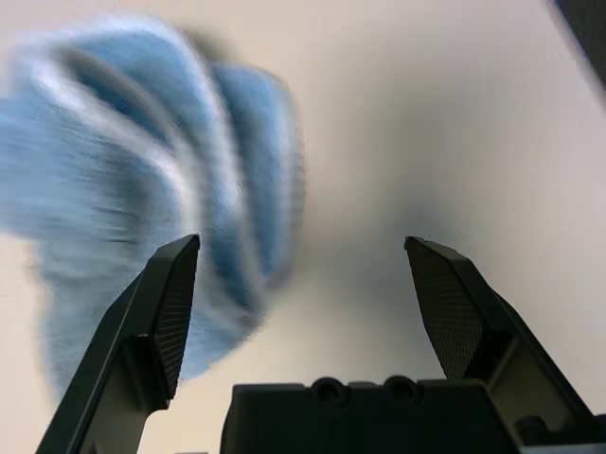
### Could you estimate how far the point at (288, 294) is from the camera?
18.9 cm

### Could you estimate how far the point at (408, 310) is from the camera?
17.9 cm

### Can you tell how far the point at (285, 277) is from the camera?
19.0 cm

### how far the point at (408, 310) from the point at (285, 277)
6.2 cm

